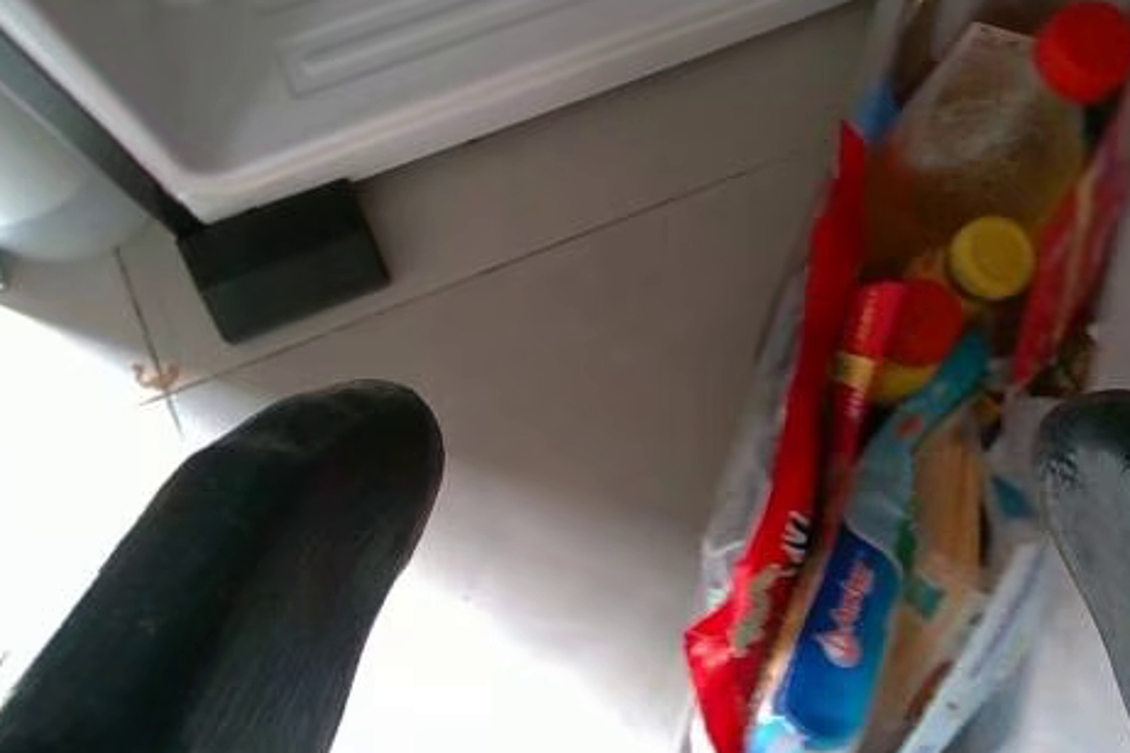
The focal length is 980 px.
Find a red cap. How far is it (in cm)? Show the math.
Position in the image: (1084, 47)
Endpoints: (1054, 17), (1122, 85)
Size in pixels = sqrt((1122 - 1054)^2 + (85 - 17)^2) = 96 px
Physical size: about 3.7 cm
Depth = focal length * physical size / size in pixels = 980 * 3.7 / 96 = 37.8 cm
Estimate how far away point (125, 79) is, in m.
0.48
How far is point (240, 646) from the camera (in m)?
0.06
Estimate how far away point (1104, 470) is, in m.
0.09
